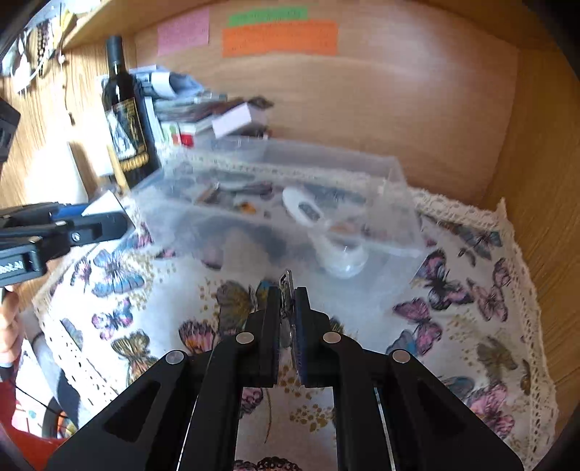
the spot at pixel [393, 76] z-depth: 24.3 centimeters
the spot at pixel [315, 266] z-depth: 20.7 centimeters
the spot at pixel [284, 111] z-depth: 34.6 centimeters
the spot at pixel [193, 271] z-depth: 20.0 centimeters
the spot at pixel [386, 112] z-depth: 28.9 centimeters
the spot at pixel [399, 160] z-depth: 33.3 centimeters
